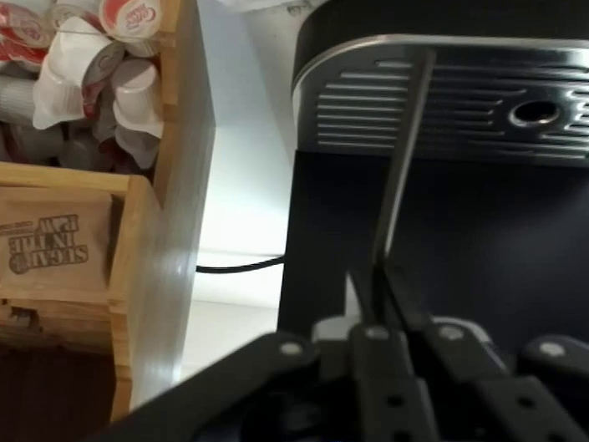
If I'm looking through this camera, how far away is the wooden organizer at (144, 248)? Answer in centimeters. 27.3 centimeters
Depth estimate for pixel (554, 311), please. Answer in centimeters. 37.2 centimeters
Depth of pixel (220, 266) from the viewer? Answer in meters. 0.775 meters
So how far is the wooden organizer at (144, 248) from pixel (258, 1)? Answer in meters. 0.153 meters
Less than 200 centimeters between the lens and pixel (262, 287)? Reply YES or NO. YES
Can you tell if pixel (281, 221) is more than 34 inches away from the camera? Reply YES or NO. NO
